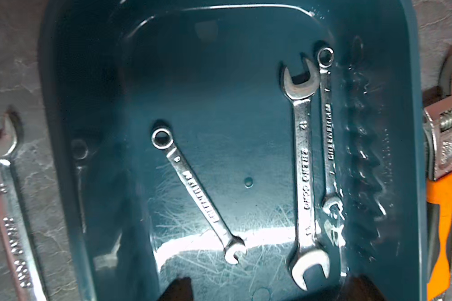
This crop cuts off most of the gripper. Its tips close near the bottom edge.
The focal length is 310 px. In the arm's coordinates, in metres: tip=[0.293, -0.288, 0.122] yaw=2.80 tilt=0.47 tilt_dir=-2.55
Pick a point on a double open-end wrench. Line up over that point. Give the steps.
Double open-end wrench: pixel (303, 174)
Where the gripper would land: (223, 186)
Gap right in the picture ≈ 0.054 m
Gap up in the picture ≈ 0.003 m
Picture right, in the arm's axes = (cos(yaw), sin(yaw)) = (cos(2.80), sin(2.80)) = (-0.942, 0.335)
Picture up, in the arm's axes = (-sin(yaw), cos(yaw)) = (-0.335, -0.942)
Move = gap right × picture right + gap up × picture up = 0.054 × (-0.942, 0.335) + 0.003 × (-0.335, -0.942) = (-0.052, 0.015) m
Goal = tip + move = (0.293, -0.288) + (-0.052, 0.015) = (0.241, -0.273) m
Length of the move = √((-0.052)² + 0.015²) = 0.054 m
Lined up to begin with (within 0.02 m)? 0.054 ≥ 0.02, so no
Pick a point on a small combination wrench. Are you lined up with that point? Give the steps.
Small combination wrench: pixel (200, 194)
Where the gripper would land: (223, 186)
Gap right in the picture ≈ -0.015 m
Gap up in the picture ≈ -0.003 m
Picture right, in the arm's axes = (cos(yaw), sin(yaw)) = (cos(2.80), sin(2.80)) = (-0.942, 0.335)
Picture up, in the arm's axes = (-sin(yaw), cos(yaw)) = (-0.335, -0.942)
Move = gap right × picture right + gap up × picture up = -0.015 × (-0.942, 0.335) + (-0.003) × (-0.335, -0.942) = (0.015, -0.002) m
Goal = tip + move = (0.293, -0.288) + (0.015, -0.002) = (0.308, -0.290) m
Length of the move = √(0.015² + (-0.002)²) = 0.015 m
Lined up (within 0.02 m)? 0.015 < 0.02, so yes
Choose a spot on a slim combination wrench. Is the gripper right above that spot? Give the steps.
Slim combination wrench: pixel (328, 131)
Where the gripper would land: (223, 186)
Gap right in the picture ≈ 0.073 m
Gap up in the picture ≈ 0.031 m
Picture right, in the arm's axes = (cos(yaw), sin(yaw)) = (cos(2.80), sin(2.80)) = (-0.942, 0.335)
Picture up, in the arm's axes = (-sin(yaw), cos(yaw)) = (-0.335, -0.942)
Move = gap right × picture right + gap up × picture up = 0.073 × (-0.942, 0.335) + 0.031 × (-0.335, -0.942) = (-0.079, -0.005) m
Goal = tip + move = (0.293, -0.288) + (-0.079, -0.005) = (0.214, -0.293) m
Length of the move = √((-0.079)² + (-0.005)²) = 0.079 m
Lined up (within 0.02 m)? 0.079 ≥ 0.02, so no
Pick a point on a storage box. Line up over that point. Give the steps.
Storage box: pixel (410, 39)
Where the gripper would land: (223, 186)
Gap right in the picture ≈ 0.085 m
Gap up in the picture ≈ 0.081 m
Picture right, in the arm's axes = (cos(yaw), sin(yaw)) = (cos(2.80), sin(2.80)) = (-0.942, 0.335)
Picture up, in the arm's axes = (-sin(yaw), cos(yaw)) = (-0.335, -0.942)
Move = gap right × picture right + gap up × picture up = 0.085 × (-0.942, 0.335) + 0.081 × (-0.335, -0.942) = (-0.107, -0.048) m
Goal = tip + move = (0.293, -0.288) + (-0.107, -0.048) = (0.186, -0.336) m
Length of the move = √((-0.107)² + (-0.048)²) = 0.117 m
Lined up to begin with (within 0.02 m)? 0.117 ≥ 0.02, so no
